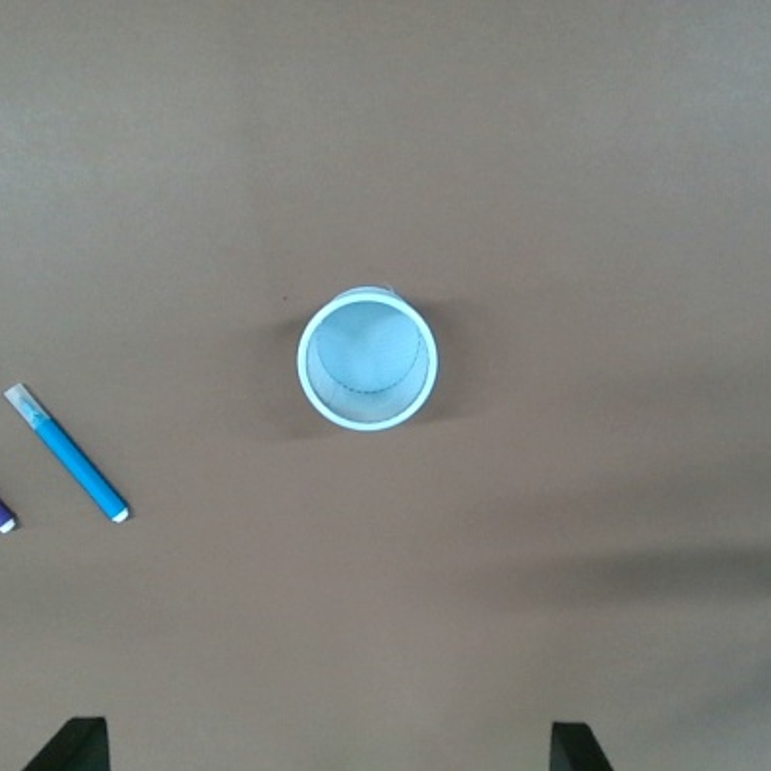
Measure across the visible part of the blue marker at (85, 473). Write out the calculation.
True size ≈ 13.5 cm
Opposite edges: (12, 388), (125, 520)
Size in the image = √((125 − 12)² + (520 − 388)²) = 174 px
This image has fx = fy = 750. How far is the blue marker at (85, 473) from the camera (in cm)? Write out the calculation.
Distance from the camera = focal length × true size / size in the image = 750 × 13.5 / 174 = 58.2 cm
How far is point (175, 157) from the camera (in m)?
0.534
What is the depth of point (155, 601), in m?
0.642
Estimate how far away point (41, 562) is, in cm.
63.0
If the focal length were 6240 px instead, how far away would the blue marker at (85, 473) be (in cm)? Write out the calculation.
Distance from the camera = focal length × true size / size in the image = 6240 × 13.5 / 174 = 484.1 cm
